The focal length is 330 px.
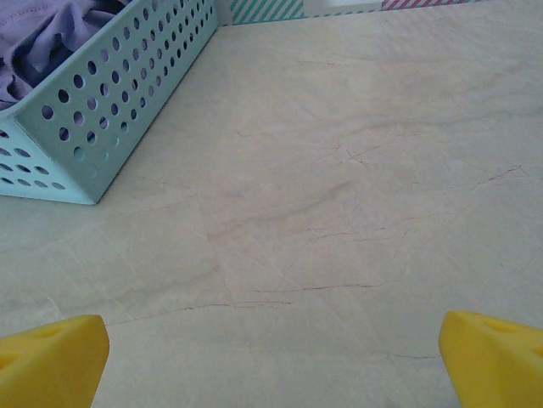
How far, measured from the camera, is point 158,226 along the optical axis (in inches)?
8.32

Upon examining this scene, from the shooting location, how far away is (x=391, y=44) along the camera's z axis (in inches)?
11.98

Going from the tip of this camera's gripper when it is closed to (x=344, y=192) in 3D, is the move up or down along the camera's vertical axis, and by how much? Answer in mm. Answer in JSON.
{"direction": "up", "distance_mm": 43}

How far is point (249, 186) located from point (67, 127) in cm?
11.3

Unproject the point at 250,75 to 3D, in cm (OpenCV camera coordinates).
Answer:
(-1.6, -12.0, 30.8)

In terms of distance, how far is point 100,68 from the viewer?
21.0 cm

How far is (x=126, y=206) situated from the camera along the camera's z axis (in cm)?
22.7

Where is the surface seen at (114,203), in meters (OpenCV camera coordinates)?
(-0.106, -0.001, 0.230)

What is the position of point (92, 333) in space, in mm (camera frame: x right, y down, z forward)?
(-46, 34, 87)

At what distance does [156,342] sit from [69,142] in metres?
0.128

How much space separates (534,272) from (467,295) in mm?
35

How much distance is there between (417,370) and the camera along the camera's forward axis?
141 millimetres

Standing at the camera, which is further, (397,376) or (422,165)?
(422,165)

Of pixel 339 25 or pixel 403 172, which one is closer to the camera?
pixel 403 172

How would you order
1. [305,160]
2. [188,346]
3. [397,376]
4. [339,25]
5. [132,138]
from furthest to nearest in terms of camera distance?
[339,25], [132,138], [305,160], [188,346], [397,376]

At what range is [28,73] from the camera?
0.777ft

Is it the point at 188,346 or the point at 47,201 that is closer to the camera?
the point at 188,346

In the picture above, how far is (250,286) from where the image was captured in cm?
17.6

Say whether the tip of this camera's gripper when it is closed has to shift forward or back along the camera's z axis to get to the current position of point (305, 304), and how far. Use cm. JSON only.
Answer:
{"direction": "forward", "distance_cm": 7.3}

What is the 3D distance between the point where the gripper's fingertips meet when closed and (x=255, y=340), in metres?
0.072

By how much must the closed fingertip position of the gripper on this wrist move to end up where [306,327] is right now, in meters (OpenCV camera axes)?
(0.017, 0.023, 0.066)

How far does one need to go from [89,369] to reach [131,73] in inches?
8.40

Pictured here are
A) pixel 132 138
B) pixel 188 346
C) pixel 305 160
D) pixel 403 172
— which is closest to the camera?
pixel 188 346

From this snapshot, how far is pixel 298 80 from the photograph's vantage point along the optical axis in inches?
11.42

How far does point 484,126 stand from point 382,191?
0.087 meters

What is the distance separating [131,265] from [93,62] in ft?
0.416

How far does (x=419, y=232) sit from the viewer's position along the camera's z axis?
18.1 centimetres
